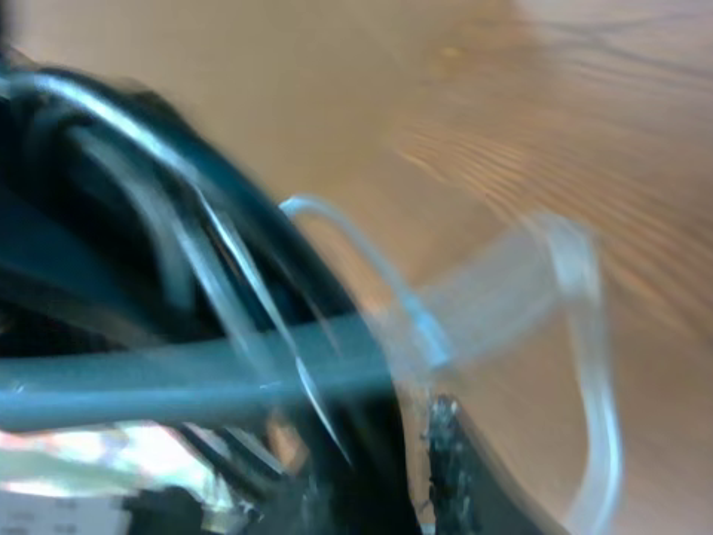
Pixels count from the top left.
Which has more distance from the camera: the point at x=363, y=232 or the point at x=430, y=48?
The point at x=430, y=48.
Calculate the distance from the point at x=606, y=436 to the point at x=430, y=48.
~74 centimetres.
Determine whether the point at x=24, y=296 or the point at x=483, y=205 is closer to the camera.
The point at x=24, y=296.
